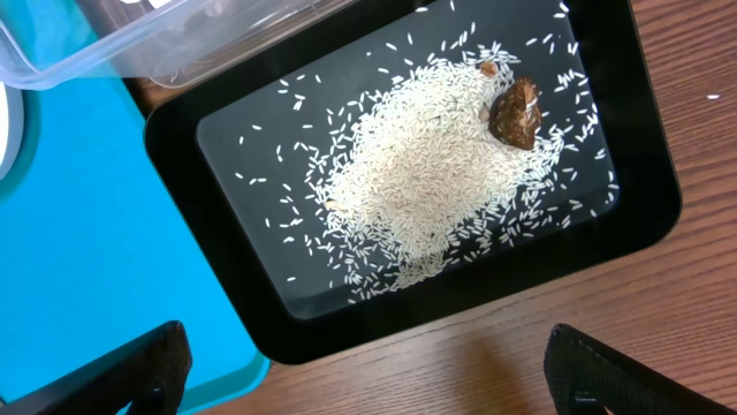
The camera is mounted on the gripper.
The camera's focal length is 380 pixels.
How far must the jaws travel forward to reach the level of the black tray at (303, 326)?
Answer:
147 mm
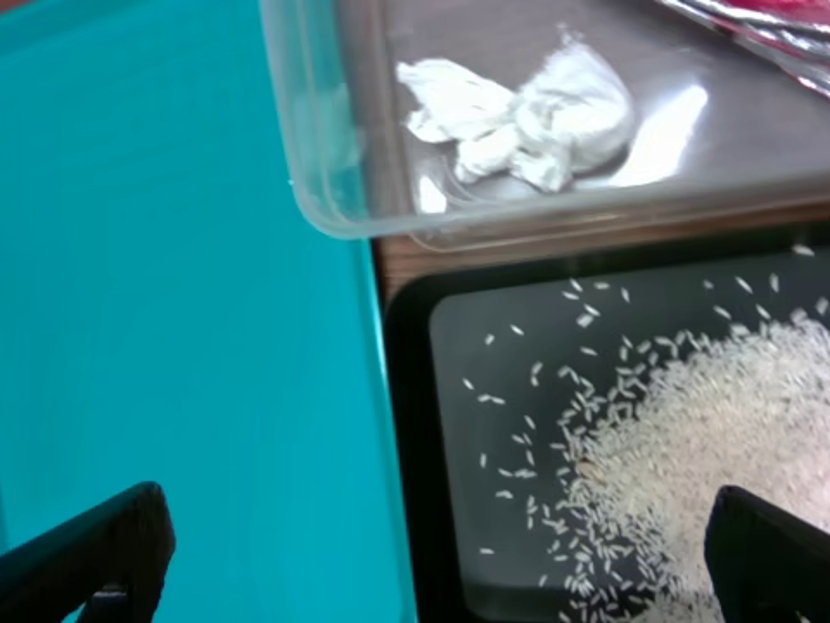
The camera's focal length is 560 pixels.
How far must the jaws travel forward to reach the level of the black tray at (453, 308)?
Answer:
183 mm
